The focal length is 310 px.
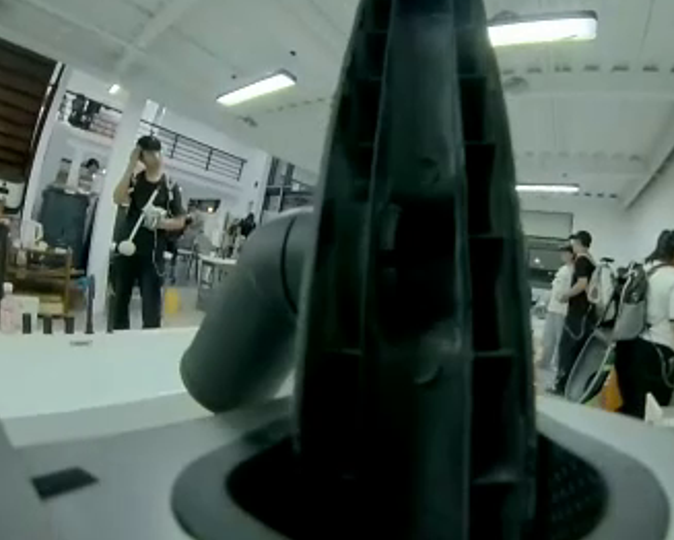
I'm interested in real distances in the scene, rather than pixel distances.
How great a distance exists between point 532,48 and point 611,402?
2969mm

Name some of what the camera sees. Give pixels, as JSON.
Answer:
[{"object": "black floor nozzle", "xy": [402, 283]}]

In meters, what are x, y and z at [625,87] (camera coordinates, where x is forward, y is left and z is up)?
(1.489, -2.172, 1.416)

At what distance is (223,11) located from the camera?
2.132 m

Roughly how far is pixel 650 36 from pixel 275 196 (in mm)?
5431

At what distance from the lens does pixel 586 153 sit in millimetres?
3078

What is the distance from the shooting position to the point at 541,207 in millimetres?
4056

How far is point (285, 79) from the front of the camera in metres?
2.545

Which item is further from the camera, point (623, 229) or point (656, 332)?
point (623, 229)

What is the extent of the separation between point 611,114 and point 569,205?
1.927 metres

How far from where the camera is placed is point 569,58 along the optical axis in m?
1.636

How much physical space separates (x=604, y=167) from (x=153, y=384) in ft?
16.208

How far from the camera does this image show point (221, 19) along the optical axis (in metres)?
2.247

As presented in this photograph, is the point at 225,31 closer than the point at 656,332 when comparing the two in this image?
No

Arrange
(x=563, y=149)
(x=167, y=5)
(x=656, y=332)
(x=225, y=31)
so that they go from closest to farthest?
1. (x=656, y=332)
2. (x=167, y=5)
3. (x=225, y=31)
4. (x=563, y=149)

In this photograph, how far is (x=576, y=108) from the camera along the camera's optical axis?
2240 mm

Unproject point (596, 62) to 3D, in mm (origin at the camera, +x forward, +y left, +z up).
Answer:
(1542, -1937, 1619)

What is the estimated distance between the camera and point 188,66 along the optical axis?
3.133 m
